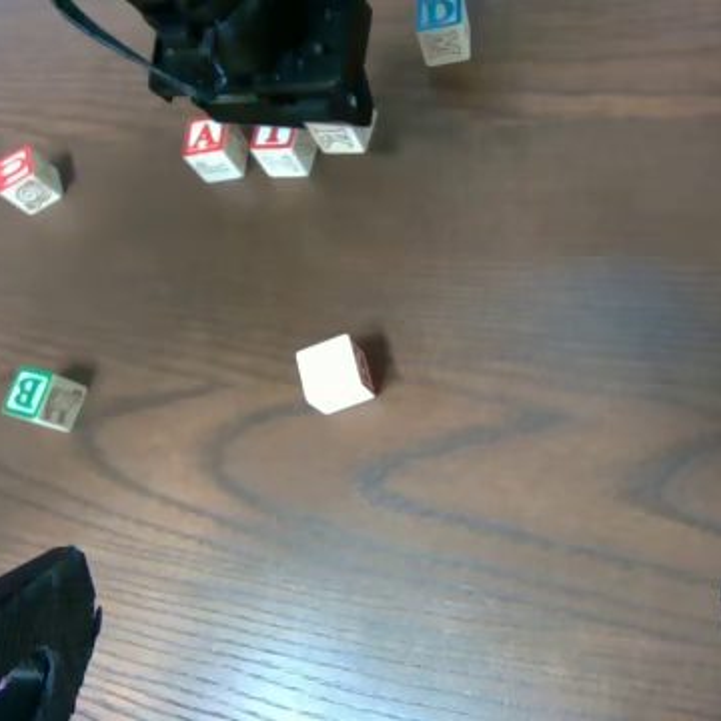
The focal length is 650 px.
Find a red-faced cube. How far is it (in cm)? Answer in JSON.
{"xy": [281, 147], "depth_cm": 40.1}
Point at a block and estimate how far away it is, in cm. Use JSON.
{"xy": [331, 361], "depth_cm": 34.2}
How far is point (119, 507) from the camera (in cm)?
38.1
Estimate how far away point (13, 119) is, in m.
0.525
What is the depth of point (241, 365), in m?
0.391
